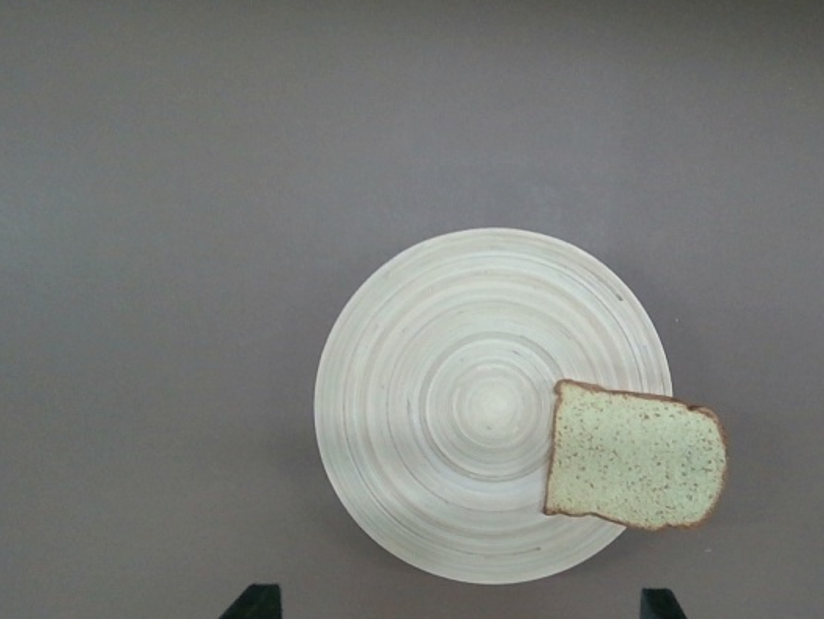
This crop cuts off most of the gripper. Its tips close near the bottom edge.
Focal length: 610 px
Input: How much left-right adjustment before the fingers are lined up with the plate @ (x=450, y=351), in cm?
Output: Maybe 3.5 centimeters left.
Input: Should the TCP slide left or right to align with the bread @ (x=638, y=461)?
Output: The answer is right.
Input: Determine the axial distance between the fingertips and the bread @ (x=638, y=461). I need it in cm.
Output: That'd be 32.8 centimeters.
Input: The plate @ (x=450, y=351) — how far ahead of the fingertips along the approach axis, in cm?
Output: Something like 36.8 centimeters.
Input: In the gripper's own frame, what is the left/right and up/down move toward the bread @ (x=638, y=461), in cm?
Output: Shift 12.1 centimeters right and 4.1 centimeters down.
